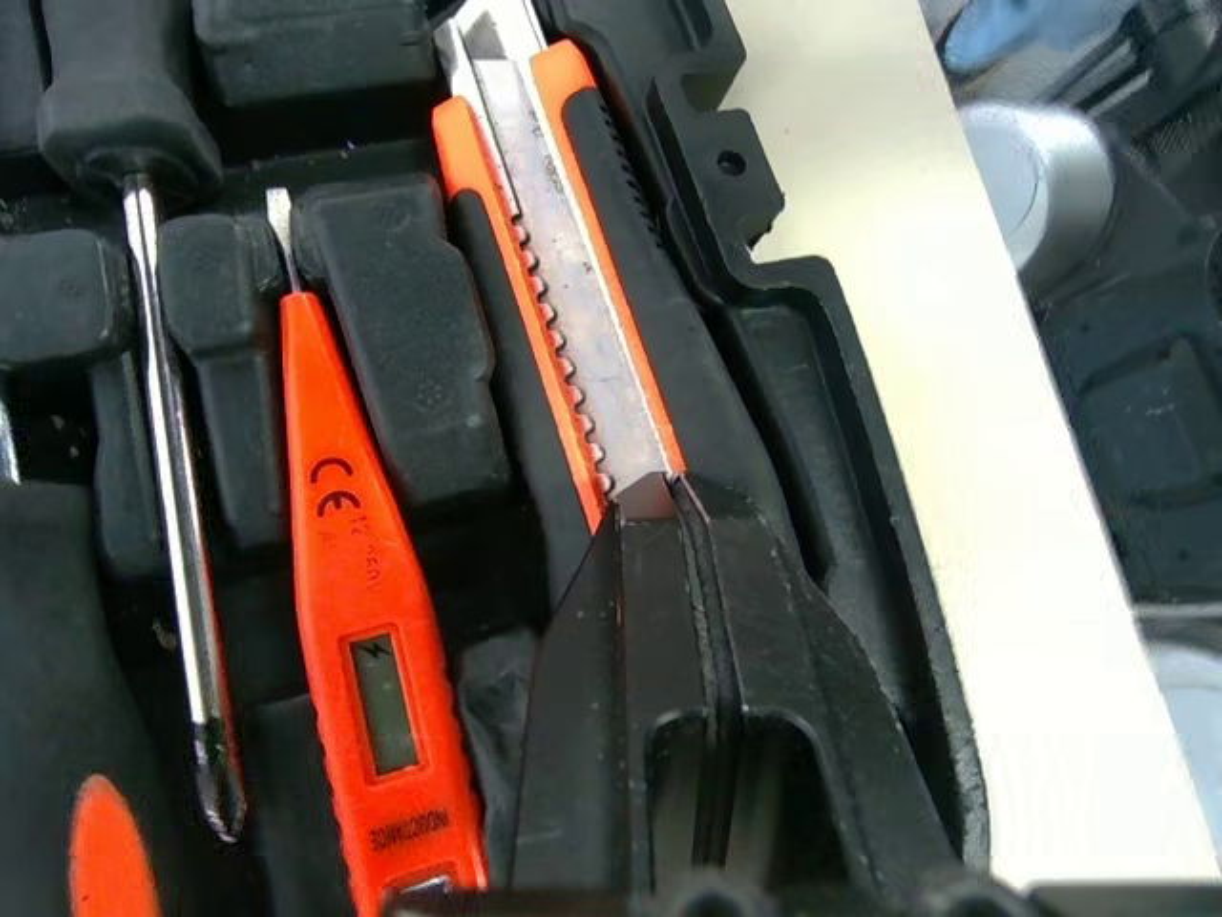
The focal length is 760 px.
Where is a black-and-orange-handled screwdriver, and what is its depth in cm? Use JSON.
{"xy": [405, 801], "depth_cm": 9.3}
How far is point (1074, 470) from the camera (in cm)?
14.3
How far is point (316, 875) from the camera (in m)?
0.095
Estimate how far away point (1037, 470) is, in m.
0.142
